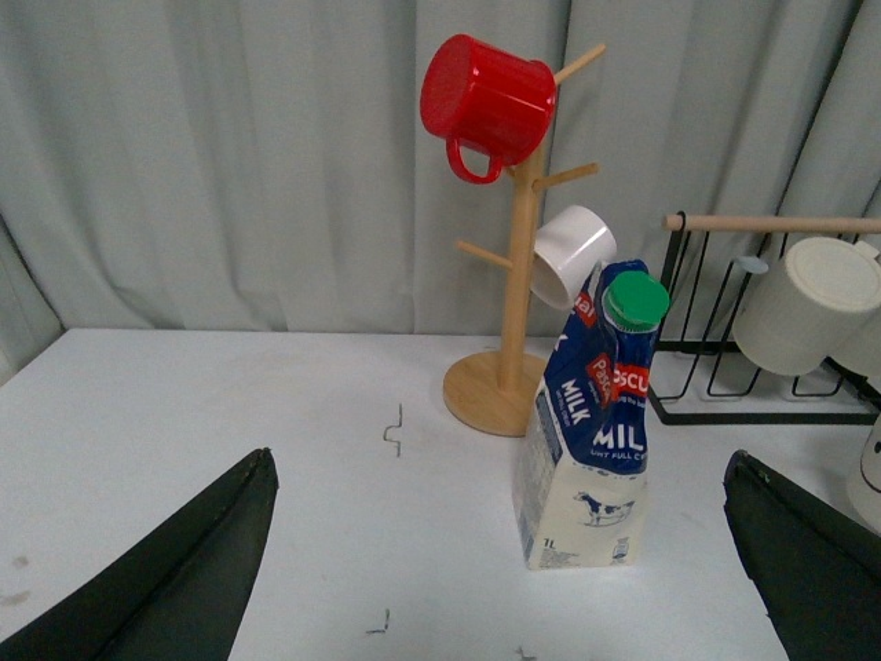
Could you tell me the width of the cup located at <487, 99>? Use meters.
0.089
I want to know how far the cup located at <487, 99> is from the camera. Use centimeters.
34.9
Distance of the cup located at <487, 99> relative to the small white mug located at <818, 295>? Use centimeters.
28.7
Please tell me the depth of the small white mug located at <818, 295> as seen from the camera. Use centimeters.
40.9
